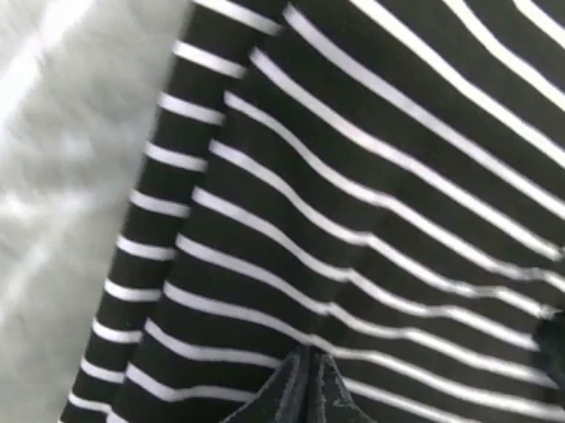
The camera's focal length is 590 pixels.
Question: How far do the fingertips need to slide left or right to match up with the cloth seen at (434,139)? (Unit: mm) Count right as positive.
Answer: 28

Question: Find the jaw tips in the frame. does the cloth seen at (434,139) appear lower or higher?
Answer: higher

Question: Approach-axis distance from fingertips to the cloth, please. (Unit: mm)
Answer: 27

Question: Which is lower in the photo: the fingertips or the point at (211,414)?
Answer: the point at (211,414)

